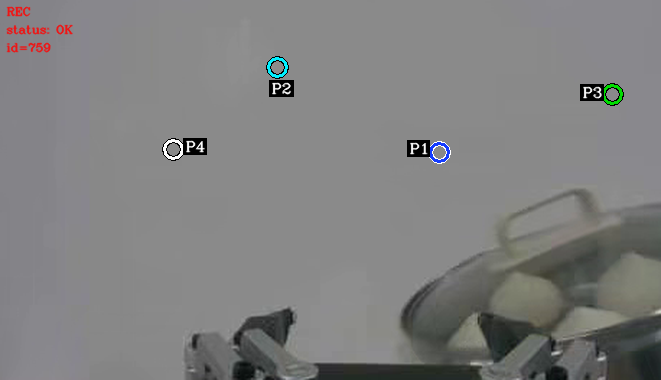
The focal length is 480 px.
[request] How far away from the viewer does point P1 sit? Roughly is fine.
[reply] roughly 68 centimeters
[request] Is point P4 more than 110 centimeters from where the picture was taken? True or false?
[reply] false
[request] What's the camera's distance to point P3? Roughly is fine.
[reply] roughly 62 centimeters
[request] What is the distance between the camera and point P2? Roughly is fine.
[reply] roughly 70 centimeters
